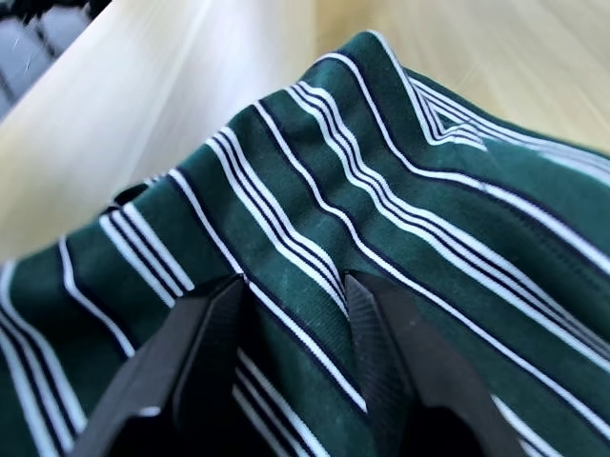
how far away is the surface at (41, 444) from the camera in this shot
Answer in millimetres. 77mm.
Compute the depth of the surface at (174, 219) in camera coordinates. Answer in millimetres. 99mm.
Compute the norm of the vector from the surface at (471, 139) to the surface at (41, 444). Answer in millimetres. 175mm.
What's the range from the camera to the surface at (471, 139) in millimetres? 116mm.
